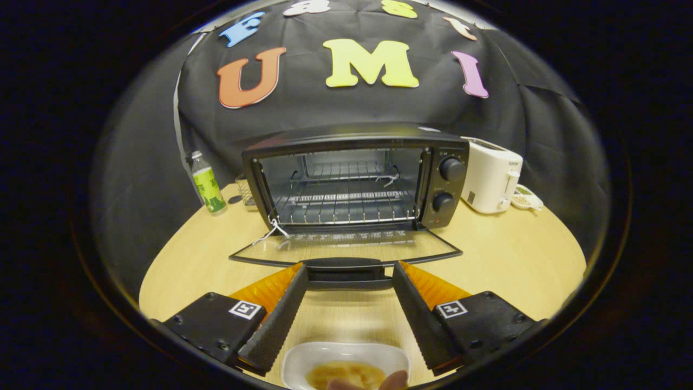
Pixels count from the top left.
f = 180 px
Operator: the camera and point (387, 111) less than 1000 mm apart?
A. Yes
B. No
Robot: A
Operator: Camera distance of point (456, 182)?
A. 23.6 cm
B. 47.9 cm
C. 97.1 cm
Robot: A
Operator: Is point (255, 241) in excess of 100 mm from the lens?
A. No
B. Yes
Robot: B
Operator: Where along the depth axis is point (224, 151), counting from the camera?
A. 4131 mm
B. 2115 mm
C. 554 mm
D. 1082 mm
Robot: C
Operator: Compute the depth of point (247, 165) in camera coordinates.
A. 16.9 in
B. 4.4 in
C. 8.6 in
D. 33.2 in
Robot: C
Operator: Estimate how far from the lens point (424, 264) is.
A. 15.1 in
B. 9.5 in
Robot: B
